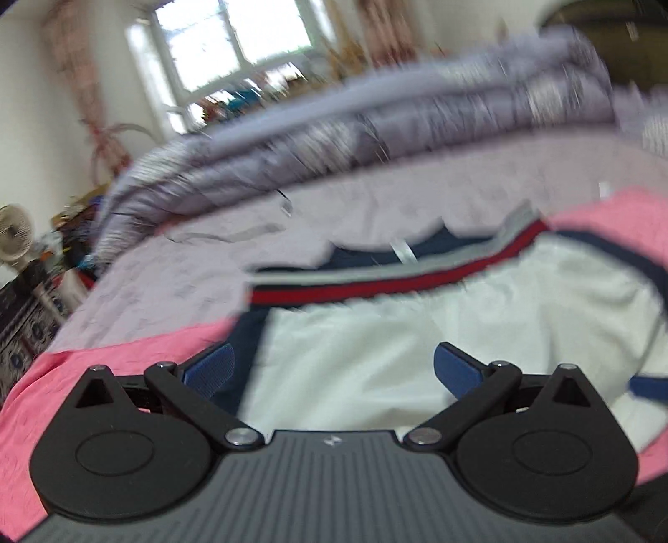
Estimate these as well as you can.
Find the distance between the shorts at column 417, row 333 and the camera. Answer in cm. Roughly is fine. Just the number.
21

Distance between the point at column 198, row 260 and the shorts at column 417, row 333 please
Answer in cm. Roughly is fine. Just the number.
49

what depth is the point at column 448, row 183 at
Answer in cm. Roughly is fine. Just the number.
56

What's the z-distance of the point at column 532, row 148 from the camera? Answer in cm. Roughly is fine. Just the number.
60

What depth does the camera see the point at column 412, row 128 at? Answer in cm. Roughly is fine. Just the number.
68

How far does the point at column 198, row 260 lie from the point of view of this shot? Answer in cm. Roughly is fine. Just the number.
58

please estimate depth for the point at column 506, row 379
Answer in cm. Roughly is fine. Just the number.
8

